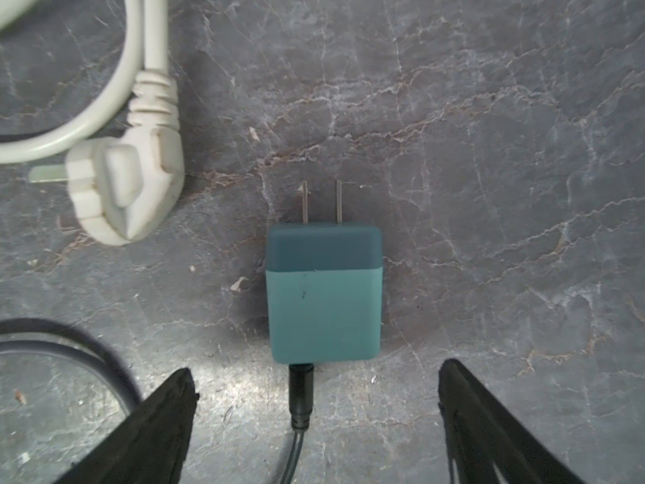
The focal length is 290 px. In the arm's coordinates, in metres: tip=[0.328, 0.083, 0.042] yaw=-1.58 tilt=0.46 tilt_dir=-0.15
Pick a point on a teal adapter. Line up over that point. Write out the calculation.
Teal adapter: pixel (325, 260)
Going straight down, the gripper lands at: (310, 366)
Offset right in the image ≈ 0.004 m
Offset up in the image ≈ 0.041 m
Image right, in the arm's axes = (cos(yaw), sin(yaw)) = (cos(-1.58), sin(-1.58)) = (-0.009, -1.000)
Image up, in the arm's axes = (-sin(yaw), cos(yaw)) = (1.000, -0.009)
Move = offset right × image right + offset up × image up = 0.004 × (-0.009, -1.000) + 0.041 × (1.000, -0.009) = (0.041, -0.004) m
Target = tip + move = (0.328, 0.083) + (0.041, -0.004) = (0.369, 0.079) m
Length of the move = √(0.041² + (-0.004)²) = 0.041 m
Lined up before moving (within 0.02 m)? 0.041 ≥ 0.02, so no
